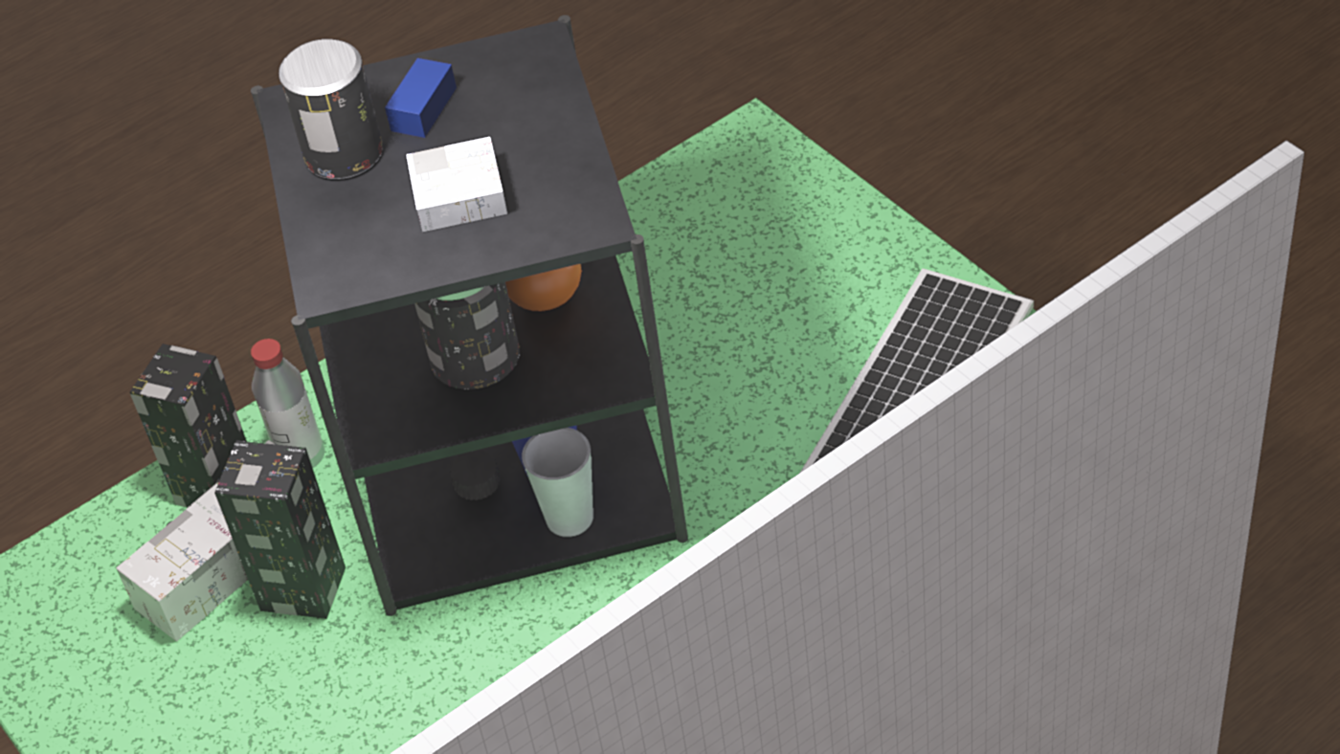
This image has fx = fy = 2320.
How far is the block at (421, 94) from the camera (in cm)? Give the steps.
Actual span ≈ 7.9 cm
Opposite edges: (398, 132), (442, 63)
Apparent span = √((442 − 398)² + (132 − 63)²) = 82 px
Distance = focal length × actual span ÷ apparent span = 2320 × 7.9 ÷ 82 = 223.5 cm
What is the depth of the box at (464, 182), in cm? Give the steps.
Actual span ≈ 7.5 cm
Opposite edges: (414, 193), (498, 175)
Apparent span = √((498 − 414)² + (193 − 175)²) = 86 px
Distance = focal length × actual span ÷ apparent span = 2320 × 7.5 ÷ 86 = 202.3 cm
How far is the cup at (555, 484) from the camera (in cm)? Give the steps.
Actual span ≈ 5.7 cm
Opposite edges: (534, 490), (590, 476)
Apparent span = √((590 − 534)² + (490 − 476)²) = 58 px
Distance = focal length × actual span ÷ apparent span = 2320 × 5.7 ÷ 58 = 228.0 cm
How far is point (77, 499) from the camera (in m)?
3.713
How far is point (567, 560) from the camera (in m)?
2.334
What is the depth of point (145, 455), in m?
3.761
